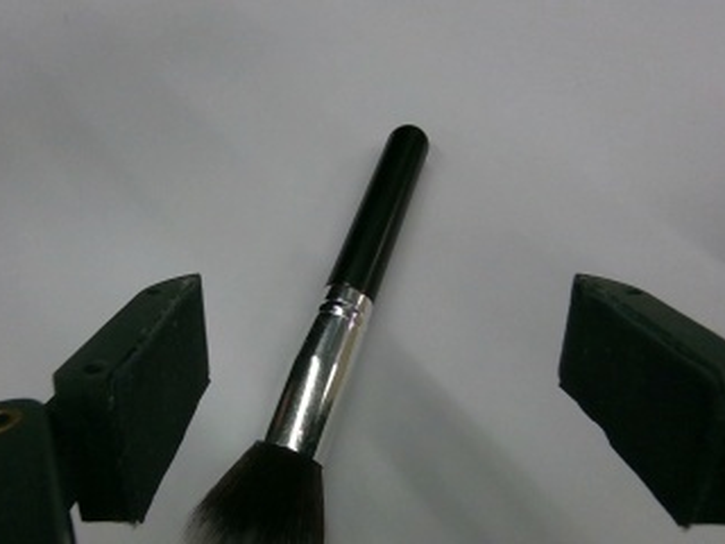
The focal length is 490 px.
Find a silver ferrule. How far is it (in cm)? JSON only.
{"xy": [300, 427], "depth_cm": 12.9}
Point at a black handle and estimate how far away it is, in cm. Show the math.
Location: (372, 232)
Edge pixels: (363, 201), (403, 217)
Size in pixels = √((403 - 363)² + (217 - 201)²) = 43 px
Actual size ≈ 1.5 cm
Distance = focal length · actual size / size in pixels = 490 · 1.5 / 43 = 17.1 cm
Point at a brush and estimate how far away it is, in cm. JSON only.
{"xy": [259, 506], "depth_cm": 11.5}
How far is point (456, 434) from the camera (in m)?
0.15
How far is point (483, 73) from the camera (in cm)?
22.6
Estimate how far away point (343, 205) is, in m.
0.19
